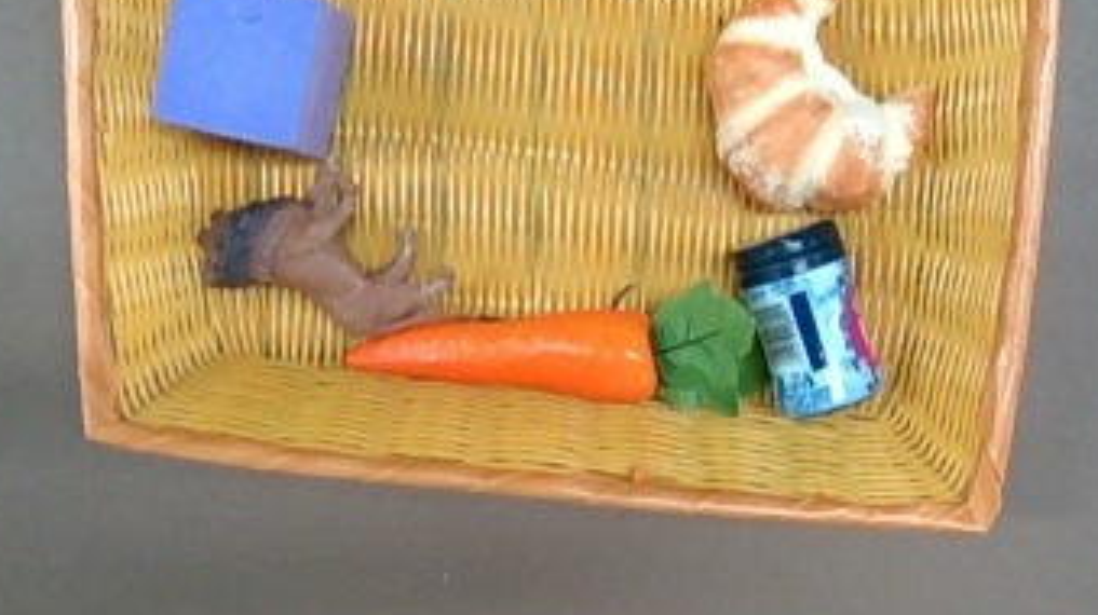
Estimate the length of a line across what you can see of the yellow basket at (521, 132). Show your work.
True size ≈ 39.3 cm
Edge pixels: (70, 97), (1045, 173)
Apparent size = √((1045 - 70)² + (173 - 97)²) = 978 px
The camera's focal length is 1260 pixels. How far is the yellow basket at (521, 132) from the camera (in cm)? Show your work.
Distance from the camera = focal length × true size / apparent size = 1260 × 39.3 / 978 = 50.6 cm
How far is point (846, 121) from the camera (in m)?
0.52
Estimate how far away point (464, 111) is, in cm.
56.4
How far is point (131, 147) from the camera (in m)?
0.53
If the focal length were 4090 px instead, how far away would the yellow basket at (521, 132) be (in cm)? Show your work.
Distance from the camera = focal length × true size / apparent size = 4090 × 39.3 / 978 = 164.4 cm
